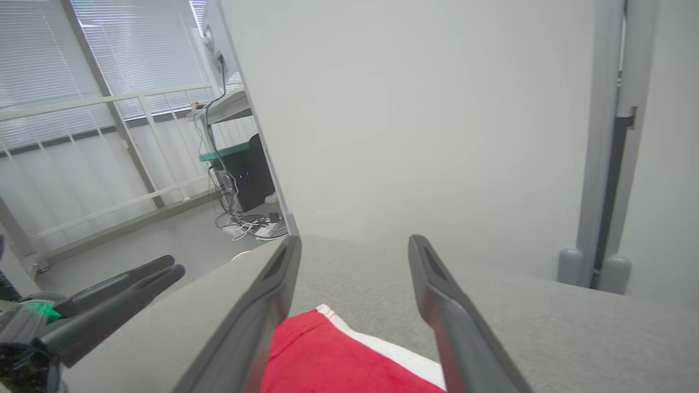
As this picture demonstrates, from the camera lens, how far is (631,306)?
24.9 centimetres

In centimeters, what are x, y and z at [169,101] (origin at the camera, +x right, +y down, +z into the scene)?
(-179.3, -116.0, 266.5)

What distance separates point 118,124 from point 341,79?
279.6 centimetres

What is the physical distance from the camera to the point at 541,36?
17.17 inches

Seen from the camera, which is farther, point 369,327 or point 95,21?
point 95,21

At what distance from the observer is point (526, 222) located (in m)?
0.581

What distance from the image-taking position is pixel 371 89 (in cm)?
69.0

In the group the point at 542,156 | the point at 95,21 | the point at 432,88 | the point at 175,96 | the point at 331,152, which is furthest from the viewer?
the point at 175,96

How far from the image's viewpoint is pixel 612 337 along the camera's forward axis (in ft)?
0.720

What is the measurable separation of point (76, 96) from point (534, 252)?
343.1cm

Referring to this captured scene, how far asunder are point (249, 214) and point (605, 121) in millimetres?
2072

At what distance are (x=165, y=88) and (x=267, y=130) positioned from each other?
2358 mm

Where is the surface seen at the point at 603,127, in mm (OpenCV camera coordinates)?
(429, -151, 437)

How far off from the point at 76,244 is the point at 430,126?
3.303m

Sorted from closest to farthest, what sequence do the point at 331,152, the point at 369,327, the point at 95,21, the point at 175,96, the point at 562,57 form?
the point at 369,327
the point at 562,57
the point at 331,152
the point at 95,21
the point at 175,96

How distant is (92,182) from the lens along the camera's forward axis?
2.459 meters

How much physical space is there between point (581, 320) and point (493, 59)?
46.8 centimetres

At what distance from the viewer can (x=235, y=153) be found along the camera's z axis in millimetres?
1978

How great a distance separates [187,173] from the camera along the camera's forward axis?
296.9 cm

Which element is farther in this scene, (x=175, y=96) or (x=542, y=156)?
(x=175, y=96)

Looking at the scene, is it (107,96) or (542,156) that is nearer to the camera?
(542,156)

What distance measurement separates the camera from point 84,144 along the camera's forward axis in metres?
2.361

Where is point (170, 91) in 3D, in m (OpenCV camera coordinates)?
(-1.763, -1.245, 2.634)
